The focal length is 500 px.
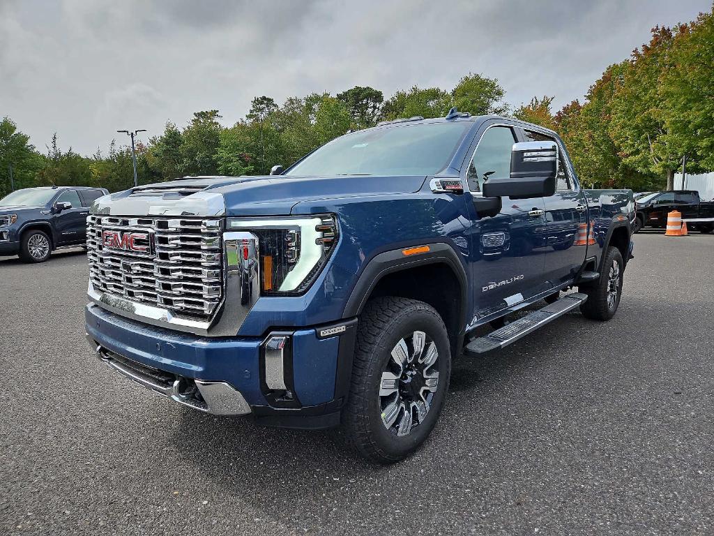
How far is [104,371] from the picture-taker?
4.08 meters

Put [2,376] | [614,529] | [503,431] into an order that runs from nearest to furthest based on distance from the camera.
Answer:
[614,529] < [503,431] < [2,376]

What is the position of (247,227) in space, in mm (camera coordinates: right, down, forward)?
(-462, -170, 2113)

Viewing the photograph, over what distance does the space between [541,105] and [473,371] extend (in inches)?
2311

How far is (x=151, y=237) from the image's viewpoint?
234 cm

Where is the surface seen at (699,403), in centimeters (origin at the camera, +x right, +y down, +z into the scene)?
(228, 90, 331)

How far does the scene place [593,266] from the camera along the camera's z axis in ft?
16.7

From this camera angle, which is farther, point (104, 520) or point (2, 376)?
point (2, 376)

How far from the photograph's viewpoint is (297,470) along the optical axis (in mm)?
2590

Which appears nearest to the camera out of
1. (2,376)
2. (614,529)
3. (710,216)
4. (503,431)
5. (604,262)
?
(614,529)

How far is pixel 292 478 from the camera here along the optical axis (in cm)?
251

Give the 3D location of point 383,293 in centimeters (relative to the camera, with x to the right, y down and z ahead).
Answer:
(14, 14, 276)

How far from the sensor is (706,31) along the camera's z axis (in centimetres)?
1927

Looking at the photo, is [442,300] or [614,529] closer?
[614,529]

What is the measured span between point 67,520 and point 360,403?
1384 mm

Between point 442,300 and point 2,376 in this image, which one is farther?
point 2,376

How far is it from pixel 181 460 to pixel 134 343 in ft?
2.41

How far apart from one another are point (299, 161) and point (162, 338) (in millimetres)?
2323

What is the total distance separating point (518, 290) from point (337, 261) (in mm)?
1981

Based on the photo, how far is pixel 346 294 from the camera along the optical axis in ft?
7.25

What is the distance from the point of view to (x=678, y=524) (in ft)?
6.91

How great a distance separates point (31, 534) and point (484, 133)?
3.36 m

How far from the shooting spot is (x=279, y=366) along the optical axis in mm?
2086
